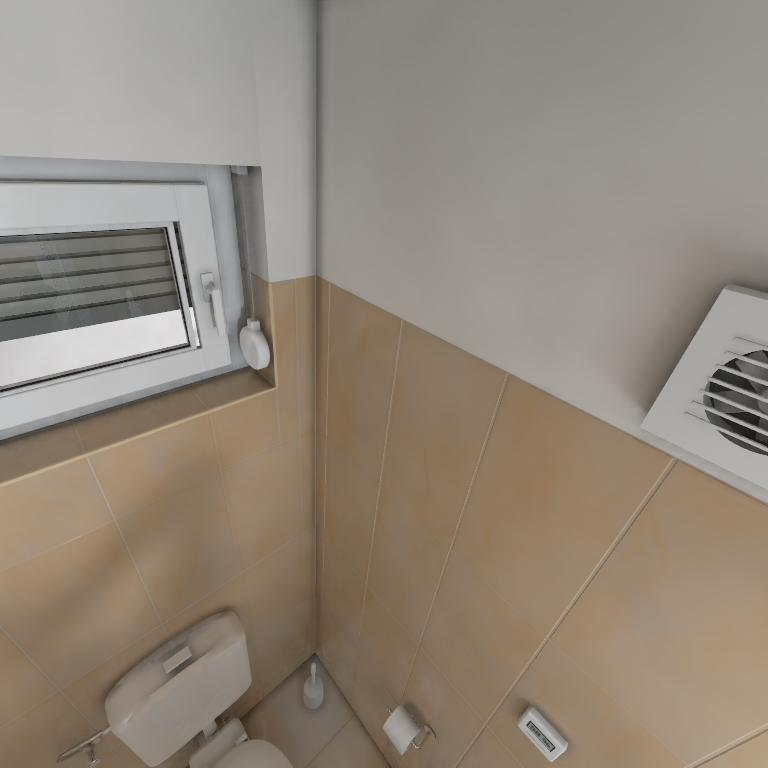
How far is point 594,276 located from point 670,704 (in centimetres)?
68.8

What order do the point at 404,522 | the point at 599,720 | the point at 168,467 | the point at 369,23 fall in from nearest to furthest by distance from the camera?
the point at 369,23, the point at 599,720, the point at 168,467, the point at 404,522

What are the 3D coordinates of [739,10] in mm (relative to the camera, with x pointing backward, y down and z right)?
(-341, -336, 320)

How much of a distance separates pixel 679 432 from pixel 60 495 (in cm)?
107.6

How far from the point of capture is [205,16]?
59.2cm

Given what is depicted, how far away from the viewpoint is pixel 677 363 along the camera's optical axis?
0.458 m

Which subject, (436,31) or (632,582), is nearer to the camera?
(436,31)

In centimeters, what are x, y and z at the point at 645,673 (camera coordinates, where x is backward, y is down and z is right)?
(-62.2, 47.6, 43.0)

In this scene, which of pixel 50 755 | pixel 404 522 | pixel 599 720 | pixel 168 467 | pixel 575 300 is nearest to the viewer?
pixel 575 300

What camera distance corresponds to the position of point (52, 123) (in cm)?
53.4

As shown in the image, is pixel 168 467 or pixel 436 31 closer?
pixel 436 31

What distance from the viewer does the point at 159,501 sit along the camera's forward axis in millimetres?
946

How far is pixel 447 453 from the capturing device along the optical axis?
80.5 centimetres

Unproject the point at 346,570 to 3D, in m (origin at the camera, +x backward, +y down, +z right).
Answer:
(-1.412, 0.695, -0.140)

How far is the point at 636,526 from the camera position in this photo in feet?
1.826

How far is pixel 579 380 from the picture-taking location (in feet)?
1.810

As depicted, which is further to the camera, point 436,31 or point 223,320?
point 223,320

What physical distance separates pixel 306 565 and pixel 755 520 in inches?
59.33

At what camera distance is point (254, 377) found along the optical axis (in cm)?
106.1

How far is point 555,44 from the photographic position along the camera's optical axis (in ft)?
1.468

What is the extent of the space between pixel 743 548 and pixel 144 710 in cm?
146.7

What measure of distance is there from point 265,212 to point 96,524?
79.2 cm

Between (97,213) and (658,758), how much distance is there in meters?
1.391
